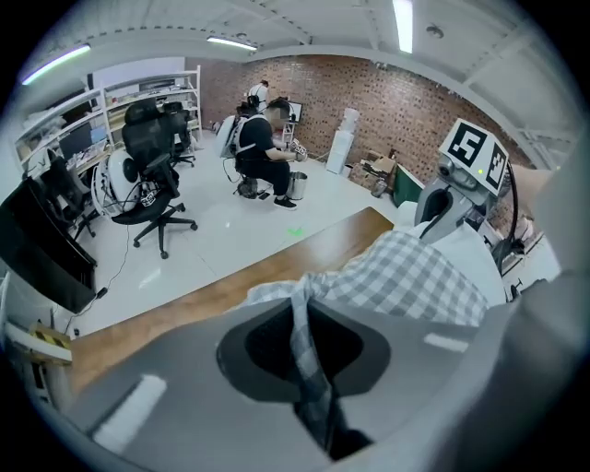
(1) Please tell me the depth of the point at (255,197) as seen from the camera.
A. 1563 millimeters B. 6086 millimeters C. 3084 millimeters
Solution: A.
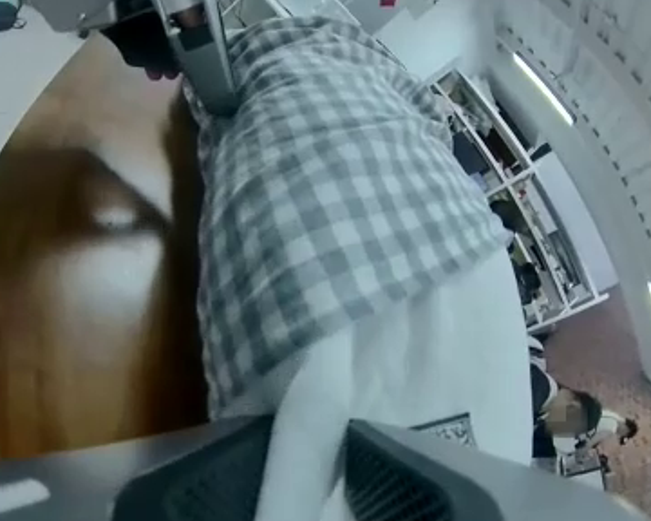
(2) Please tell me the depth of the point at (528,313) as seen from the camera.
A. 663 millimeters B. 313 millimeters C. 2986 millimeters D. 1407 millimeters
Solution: C.
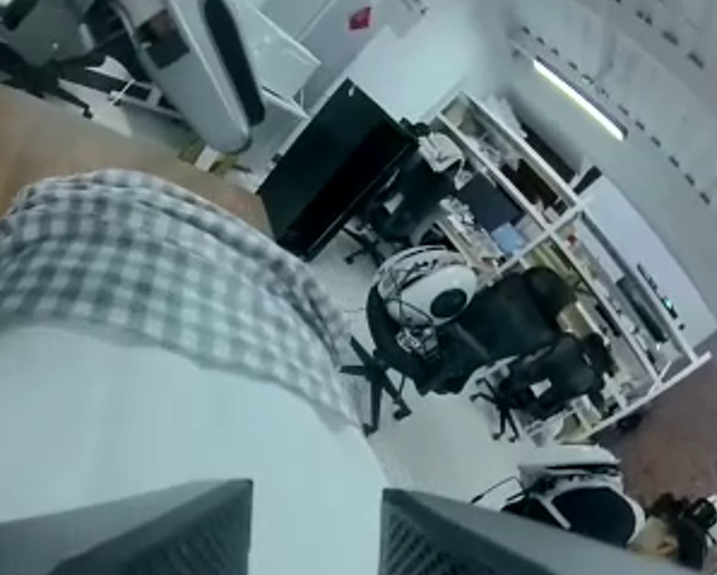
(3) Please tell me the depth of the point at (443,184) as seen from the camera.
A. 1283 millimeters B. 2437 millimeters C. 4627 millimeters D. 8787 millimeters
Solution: B.
